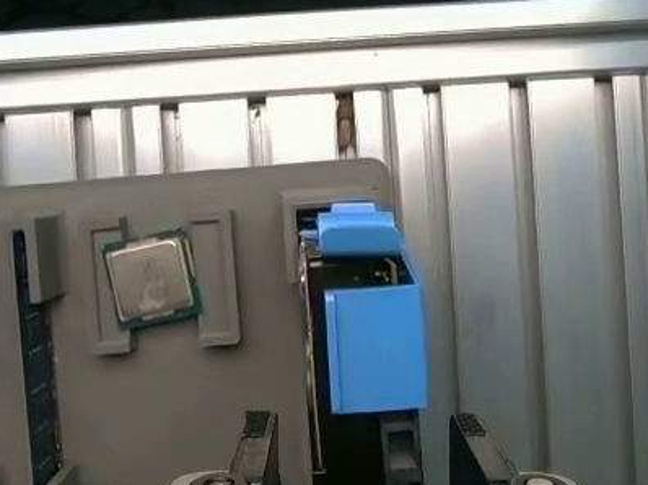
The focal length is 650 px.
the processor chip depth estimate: 10.7 in
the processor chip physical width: 1.4 in
